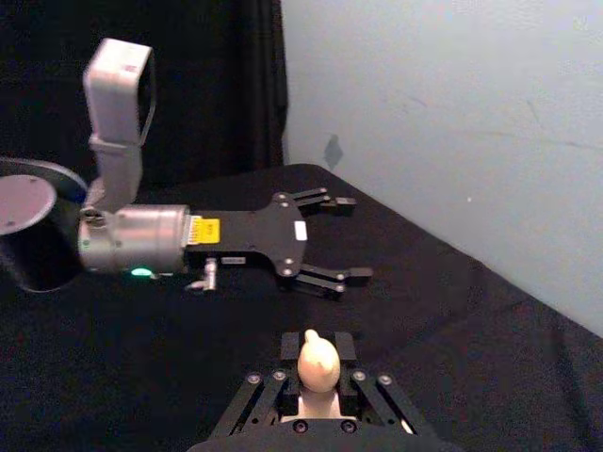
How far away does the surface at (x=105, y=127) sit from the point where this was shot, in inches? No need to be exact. ~8in
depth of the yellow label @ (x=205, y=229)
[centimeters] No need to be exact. ~30cm
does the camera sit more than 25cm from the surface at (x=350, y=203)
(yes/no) Yes
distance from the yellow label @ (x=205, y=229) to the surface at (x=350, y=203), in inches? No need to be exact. ~5in
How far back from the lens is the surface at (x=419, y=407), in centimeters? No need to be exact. ~31cm
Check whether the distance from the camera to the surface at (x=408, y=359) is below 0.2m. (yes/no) No
